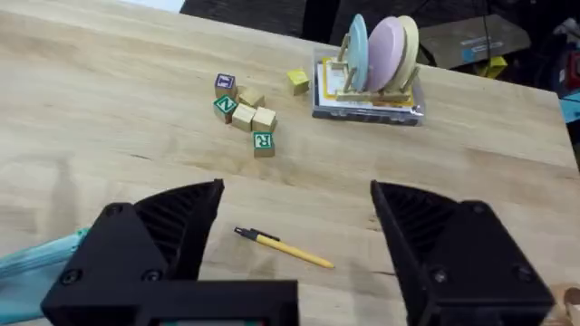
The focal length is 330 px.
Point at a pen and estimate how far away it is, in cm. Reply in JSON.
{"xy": [285, 248], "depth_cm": 46.0}
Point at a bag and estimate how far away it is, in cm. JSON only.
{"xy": [41, 256], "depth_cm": 34.4}
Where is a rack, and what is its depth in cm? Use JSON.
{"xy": [372, 96], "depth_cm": 55.4}
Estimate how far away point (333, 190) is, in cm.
51.9
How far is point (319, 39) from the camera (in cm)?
173.7
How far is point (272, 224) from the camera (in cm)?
48.2
